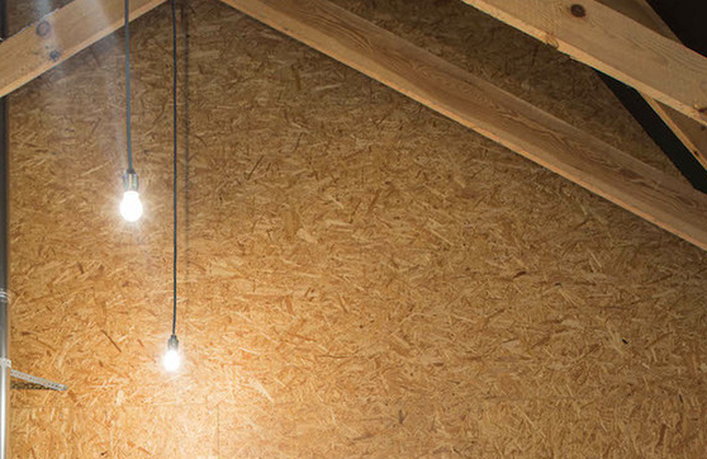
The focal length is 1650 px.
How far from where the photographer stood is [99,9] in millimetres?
7696

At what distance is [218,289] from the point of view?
8234mm

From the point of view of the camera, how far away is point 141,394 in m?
8.11

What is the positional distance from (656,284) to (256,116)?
2.15 meters

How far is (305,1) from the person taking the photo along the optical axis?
24.6 feet

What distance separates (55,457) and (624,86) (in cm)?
329

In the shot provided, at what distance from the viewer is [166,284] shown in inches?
325

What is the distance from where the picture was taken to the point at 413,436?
8095 millimetres

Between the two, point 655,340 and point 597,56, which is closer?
point 597,56

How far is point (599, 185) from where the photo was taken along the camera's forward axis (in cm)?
747

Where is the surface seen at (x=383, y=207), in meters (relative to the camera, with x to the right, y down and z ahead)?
(0.15, -0.11, 8.32)

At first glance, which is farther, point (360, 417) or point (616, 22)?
point (360, 417)

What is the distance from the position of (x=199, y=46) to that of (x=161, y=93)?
0.31 m

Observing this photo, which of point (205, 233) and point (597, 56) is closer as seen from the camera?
point (597, 56)

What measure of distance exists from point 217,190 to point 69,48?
3.82 ft

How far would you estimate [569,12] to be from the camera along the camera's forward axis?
6.06 m

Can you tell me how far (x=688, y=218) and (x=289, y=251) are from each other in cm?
201

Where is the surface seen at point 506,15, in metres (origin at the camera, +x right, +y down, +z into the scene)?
(0.56, -0.79, 6.12)

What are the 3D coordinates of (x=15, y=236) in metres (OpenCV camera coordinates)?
(-1.72, 0.04, 8.31)

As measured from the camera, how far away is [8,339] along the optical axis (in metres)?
7.99

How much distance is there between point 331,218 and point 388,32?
115 centimetres
